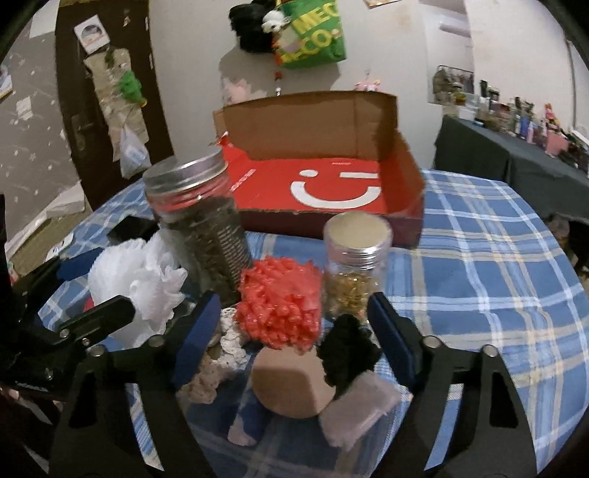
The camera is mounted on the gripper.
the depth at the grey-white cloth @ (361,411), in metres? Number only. 0.088
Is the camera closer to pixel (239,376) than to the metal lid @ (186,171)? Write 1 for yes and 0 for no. 0
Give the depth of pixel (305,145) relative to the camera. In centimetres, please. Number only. 43.6
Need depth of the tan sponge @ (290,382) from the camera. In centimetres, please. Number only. 10.9
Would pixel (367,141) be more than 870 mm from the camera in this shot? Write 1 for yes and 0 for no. 0
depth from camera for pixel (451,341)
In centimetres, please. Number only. 11.9
